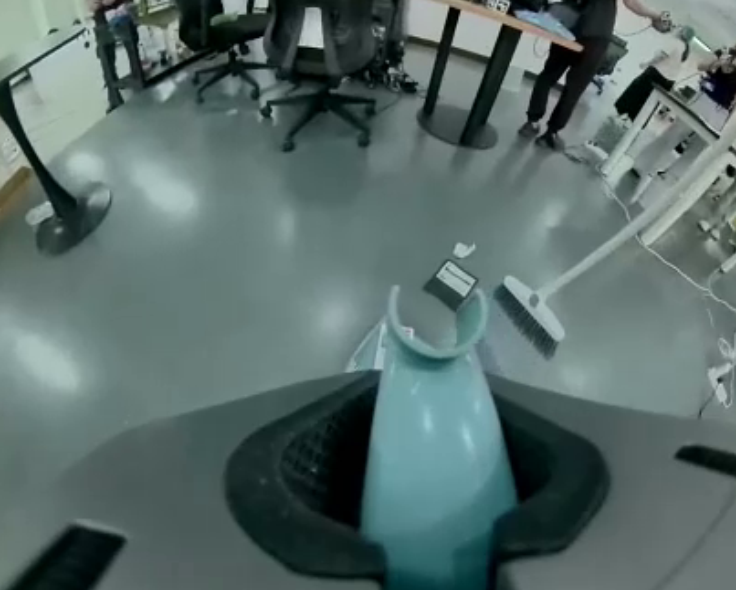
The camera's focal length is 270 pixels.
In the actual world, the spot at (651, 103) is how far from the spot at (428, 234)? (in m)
approx 1.874 m
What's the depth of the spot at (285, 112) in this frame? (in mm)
It's 1495 mm away.
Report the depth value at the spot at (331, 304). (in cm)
It's roughly 94.7 cm from the lens.
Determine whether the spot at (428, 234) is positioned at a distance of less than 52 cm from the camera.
no
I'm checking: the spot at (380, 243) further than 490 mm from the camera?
yes
